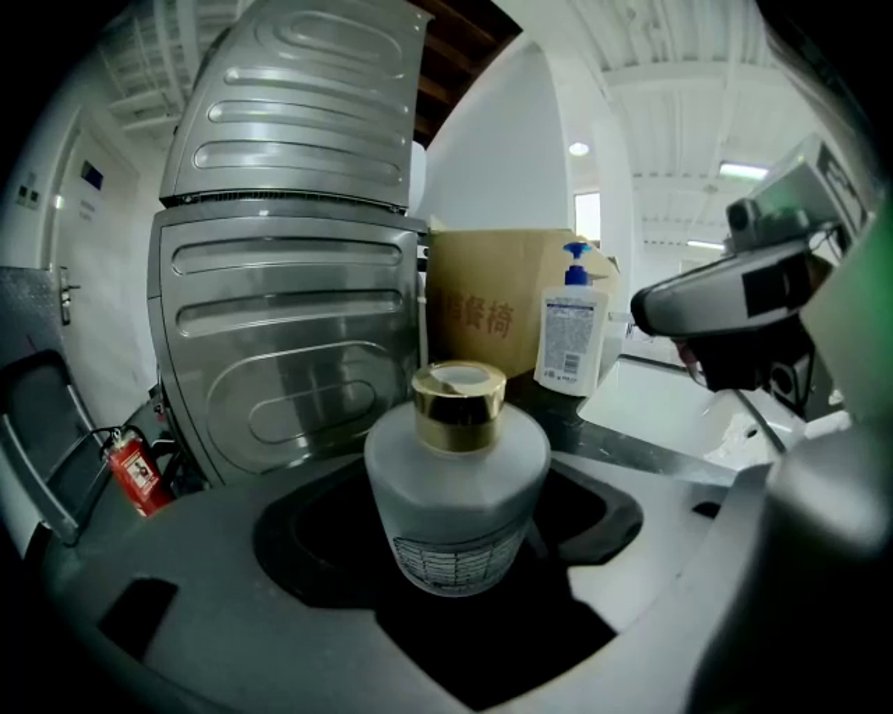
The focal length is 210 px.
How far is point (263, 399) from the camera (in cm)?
28.9
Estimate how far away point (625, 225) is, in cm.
114.0
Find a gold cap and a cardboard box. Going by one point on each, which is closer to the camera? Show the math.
Gold cap: at (461, 395), depth ≈ 7.4 cm
Cardboard box: at (484, 283), depth ≈ 54.0 cm
Compare the depths: 7.4 < 54.0
Closer to the camera: gold cap
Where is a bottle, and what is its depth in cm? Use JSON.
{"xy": [575, 311], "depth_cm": 23.1}
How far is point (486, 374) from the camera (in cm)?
9.1
